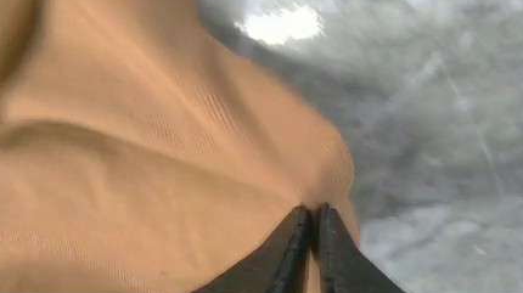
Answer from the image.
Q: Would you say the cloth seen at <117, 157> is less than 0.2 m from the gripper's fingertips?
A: Yes
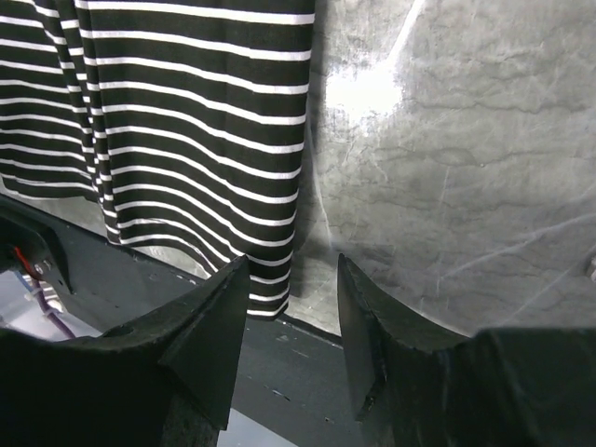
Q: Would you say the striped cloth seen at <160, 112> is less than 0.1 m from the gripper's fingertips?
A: Yes
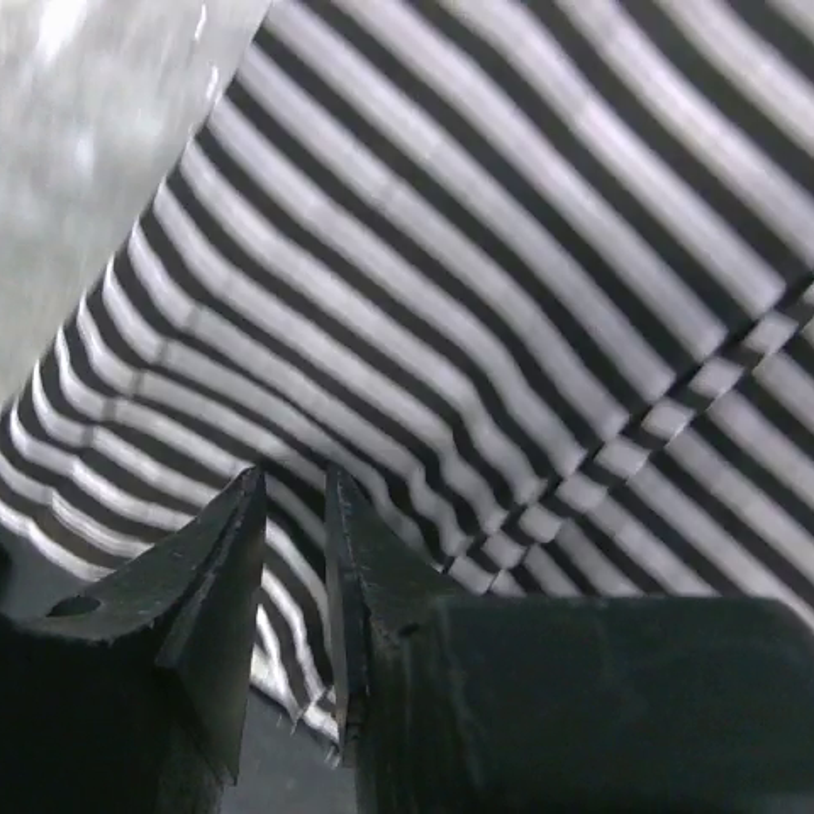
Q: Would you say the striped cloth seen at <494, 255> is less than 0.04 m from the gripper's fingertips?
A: No
